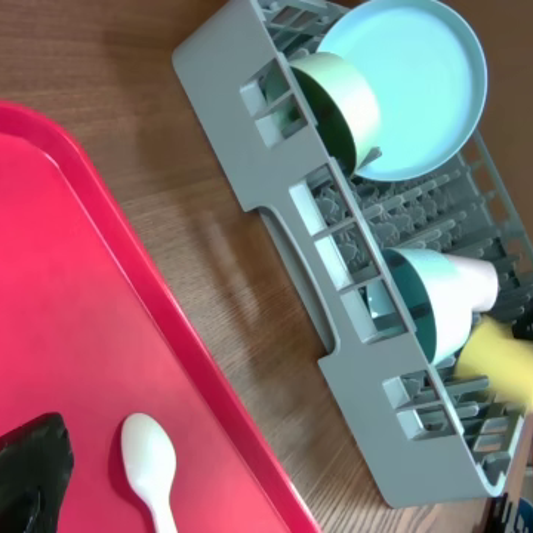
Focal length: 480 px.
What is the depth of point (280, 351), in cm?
41.9
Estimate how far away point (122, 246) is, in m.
0.33
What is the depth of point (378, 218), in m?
0.60
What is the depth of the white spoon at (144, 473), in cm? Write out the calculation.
Actual span ≈ 2.8 cm
Endpoints: (126, 473), (173, 473)
Span in pixels = 173 - 126 = 47 px
Distance from the camera = focal length × actual span / span in pixels = 480 × 2.8 / 47 = 28.6 cm
